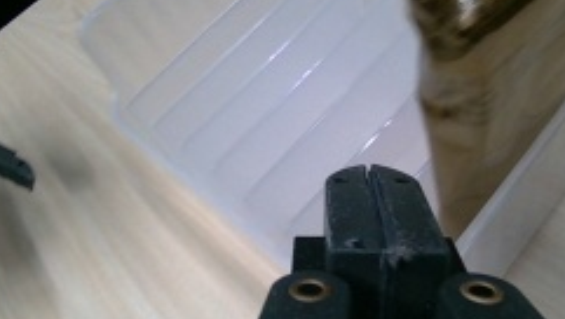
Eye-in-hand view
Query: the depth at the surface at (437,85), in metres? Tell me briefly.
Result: It's 0.107 metres away.
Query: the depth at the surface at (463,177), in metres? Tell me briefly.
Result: It's 0.134 metres away.
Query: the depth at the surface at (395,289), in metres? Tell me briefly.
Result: It's 0.076 metres away.
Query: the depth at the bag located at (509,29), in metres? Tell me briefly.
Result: It's 0.096 metres away.
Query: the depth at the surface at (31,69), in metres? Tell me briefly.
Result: It's 0.448 metres away.
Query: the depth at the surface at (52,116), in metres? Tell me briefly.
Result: It's 0.397 metres away.
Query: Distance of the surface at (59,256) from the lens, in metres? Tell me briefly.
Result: About 0.310 metres.
